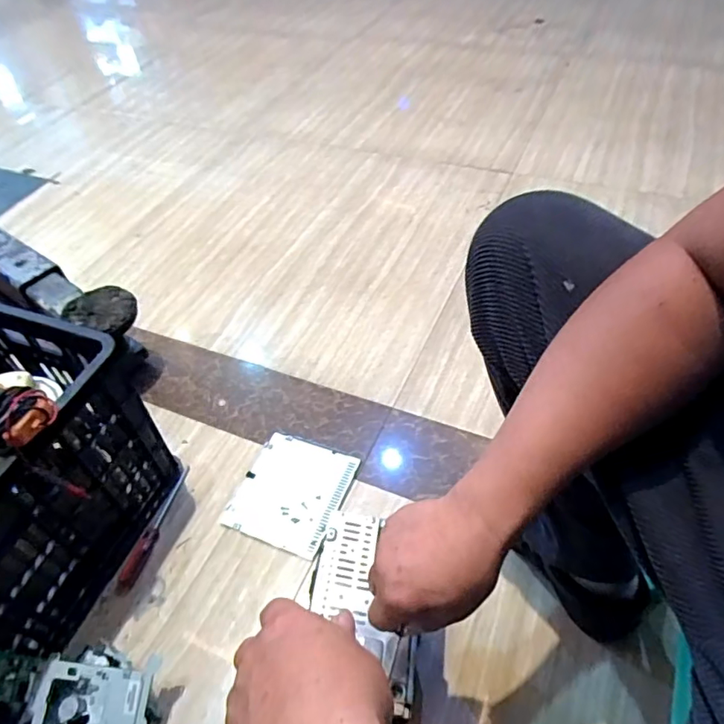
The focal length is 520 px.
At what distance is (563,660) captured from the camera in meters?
0.61

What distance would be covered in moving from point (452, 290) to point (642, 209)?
0.52 meters

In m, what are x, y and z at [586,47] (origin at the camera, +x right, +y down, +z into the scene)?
(0.871, -1.216, 2.199)

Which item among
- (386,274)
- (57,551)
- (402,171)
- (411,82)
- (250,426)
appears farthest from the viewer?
(411,82)

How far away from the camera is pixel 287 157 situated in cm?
153.6

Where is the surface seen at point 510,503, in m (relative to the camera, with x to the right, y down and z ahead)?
(0.100, 0.097, 0.351)

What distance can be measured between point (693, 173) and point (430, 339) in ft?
2.86

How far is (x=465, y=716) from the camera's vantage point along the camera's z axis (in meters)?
0.58

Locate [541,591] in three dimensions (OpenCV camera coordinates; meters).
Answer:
(0.233, 0.300, 0.668)

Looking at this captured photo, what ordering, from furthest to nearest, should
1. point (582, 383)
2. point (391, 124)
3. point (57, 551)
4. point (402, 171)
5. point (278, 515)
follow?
point (391, 124)
point (402, 171)
point (278, 515)
point (57, 551)
point (582, 383)

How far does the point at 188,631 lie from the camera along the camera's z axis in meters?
0.66

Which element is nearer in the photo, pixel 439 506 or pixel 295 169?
pixel 439 506

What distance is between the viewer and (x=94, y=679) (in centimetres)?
57.3

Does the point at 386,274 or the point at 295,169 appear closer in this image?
the point at 386,274

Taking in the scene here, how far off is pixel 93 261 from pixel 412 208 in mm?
779

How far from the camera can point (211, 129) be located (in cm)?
170.0

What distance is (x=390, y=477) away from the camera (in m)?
0.80

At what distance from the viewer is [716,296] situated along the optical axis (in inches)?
13.07

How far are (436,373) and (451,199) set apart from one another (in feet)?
1.98

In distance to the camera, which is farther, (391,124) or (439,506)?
(391,124)

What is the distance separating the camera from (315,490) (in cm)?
78.6

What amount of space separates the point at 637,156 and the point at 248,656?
1.59 m

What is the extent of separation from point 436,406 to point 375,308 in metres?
0.28
